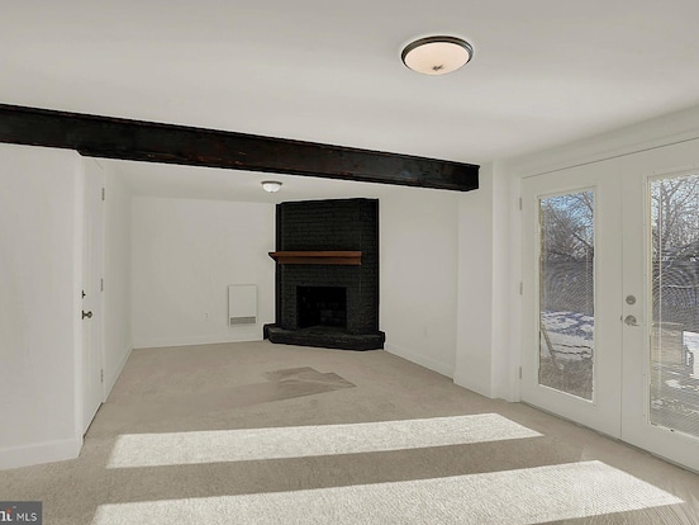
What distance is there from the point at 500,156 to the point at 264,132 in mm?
2047

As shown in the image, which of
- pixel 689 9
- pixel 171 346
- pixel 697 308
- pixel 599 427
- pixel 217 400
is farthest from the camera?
pixel 171 346

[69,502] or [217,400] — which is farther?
[217,400]

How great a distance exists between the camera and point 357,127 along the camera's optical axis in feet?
9.86

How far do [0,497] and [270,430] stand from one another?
1.54 metres

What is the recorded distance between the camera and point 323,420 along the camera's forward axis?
3463mm

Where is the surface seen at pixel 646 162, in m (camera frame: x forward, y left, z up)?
(2.86, -1.97, 0.66)

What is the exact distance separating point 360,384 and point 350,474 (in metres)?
1.87

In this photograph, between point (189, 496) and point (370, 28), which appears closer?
point (370, 28)

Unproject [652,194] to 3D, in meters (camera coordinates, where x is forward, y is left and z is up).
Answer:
(2.84, -2.00, 0.45)

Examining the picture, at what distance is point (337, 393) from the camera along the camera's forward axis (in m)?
4.15

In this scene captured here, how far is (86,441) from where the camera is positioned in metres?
3.05

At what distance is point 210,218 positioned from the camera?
259 inches

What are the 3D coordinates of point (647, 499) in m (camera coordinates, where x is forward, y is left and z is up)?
(2.29, -1.58, -1.25)

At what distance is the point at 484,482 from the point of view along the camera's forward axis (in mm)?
2478

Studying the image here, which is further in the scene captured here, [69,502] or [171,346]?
[171,346]

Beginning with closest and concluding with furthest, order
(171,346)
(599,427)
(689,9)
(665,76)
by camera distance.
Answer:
(689,9), (665,76), (599,427), (171,346)

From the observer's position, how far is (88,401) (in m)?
3.31

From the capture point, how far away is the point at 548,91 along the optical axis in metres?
2.32

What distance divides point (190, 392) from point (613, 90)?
4.10 m

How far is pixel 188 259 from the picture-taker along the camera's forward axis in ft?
21.2

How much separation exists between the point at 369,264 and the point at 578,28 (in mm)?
4848

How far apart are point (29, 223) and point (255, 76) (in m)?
1.76
